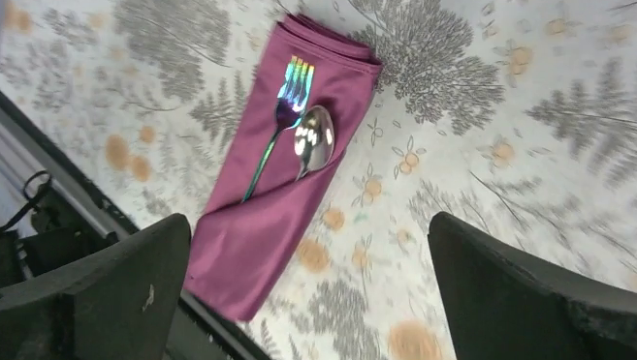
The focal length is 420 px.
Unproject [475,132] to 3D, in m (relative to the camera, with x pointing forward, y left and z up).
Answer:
(0.279, -0.104, 0.032)

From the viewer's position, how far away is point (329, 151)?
313 millimetres

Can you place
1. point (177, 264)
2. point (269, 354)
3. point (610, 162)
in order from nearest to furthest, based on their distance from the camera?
point (177, 264) < point (610, 162) < point (269, 354)

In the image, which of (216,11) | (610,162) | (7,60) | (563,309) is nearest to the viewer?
(563,309)

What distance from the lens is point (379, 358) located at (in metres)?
0.34

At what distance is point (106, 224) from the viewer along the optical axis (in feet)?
1.59

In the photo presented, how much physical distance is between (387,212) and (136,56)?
0.30 m

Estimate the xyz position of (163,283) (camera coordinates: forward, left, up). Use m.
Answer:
(0.122, 0.045, -0.030)

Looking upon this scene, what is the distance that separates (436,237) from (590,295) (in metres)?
0.07

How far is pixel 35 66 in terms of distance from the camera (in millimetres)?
502

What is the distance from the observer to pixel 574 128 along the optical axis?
0.25 m

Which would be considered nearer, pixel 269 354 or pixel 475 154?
pixel 475 154

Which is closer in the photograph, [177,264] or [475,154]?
[177,264]

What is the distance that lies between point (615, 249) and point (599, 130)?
7.2 centimetres

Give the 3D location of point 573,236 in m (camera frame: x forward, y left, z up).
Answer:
(0.262, -0.158, -0.035)

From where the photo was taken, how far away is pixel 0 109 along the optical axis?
55.8 centimetres

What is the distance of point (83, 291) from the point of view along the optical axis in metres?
0.08

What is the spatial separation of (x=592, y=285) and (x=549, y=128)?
7.99 inches

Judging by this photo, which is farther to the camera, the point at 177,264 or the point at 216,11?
the point at 216,11

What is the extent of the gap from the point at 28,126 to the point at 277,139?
0.39 m

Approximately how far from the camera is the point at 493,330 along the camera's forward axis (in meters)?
0.10

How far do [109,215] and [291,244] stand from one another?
0.841 ft

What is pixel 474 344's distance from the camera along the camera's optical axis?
111 millimetres
